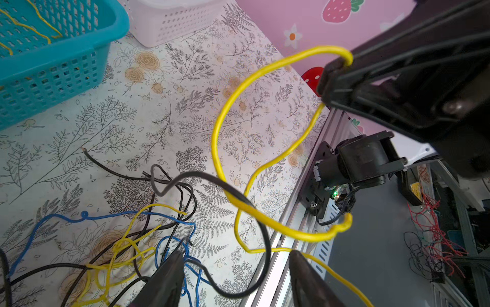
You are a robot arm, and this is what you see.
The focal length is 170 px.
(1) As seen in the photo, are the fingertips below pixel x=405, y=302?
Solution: no
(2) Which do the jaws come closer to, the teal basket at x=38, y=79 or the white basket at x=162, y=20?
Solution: teal basket
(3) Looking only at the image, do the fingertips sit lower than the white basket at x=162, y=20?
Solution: yes
